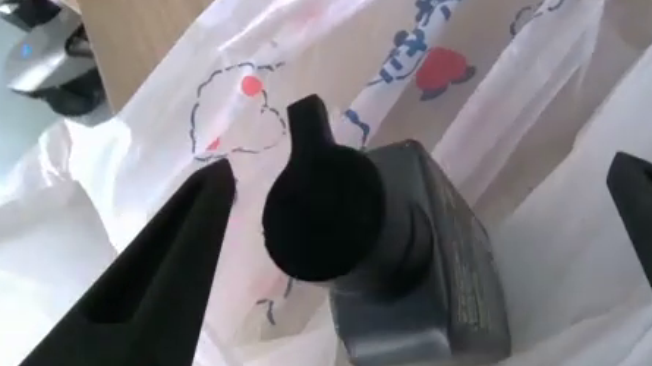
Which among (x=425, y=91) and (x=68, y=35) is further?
(x=68, y=35)

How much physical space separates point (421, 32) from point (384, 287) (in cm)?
14.5

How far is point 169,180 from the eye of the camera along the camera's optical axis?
0.241m

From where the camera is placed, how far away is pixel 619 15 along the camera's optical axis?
185 millimetres

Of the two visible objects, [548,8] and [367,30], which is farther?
[367,30]

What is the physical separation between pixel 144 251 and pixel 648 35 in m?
0.200

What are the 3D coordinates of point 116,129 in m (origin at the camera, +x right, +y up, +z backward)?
(-0.098, 0.025, -0.241)

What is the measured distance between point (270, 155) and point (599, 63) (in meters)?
0.157

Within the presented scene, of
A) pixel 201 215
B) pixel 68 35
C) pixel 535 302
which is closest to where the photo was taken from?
pixel 201 215

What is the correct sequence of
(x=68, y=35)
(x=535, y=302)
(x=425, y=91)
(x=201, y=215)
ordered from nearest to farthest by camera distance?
(x=201, y=215)
(x=535, y=302)
(x=425, y=91)
(x=68, y=35)

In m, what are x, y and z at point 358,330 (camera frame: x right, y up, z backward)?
(0.009, -0.037, -0.120)

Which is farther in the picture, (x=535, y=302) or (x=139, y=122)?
(x=139, y=122)

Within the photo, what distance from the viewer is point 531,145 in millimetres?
194

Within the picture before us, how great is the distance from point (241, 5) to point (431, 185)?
14.4cm

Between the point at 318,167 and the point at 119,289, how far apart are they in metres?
0.042

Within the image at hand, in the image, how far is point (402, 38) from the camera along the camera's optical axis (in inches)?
9.32

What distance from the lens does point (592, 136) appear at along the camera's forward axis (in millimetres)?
179

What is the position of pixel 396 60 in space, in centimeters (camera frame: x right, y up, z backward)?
(3.3, 5.7, -22.1)

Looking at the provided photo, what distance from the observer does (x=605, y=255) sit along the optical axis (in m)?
0.167

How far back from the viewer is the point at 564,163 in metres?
0.180

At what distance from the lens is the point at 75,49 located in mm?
1567

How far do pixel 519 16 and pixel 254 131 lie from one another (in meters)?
0.139

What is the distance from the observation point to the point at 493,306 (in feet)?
0.522
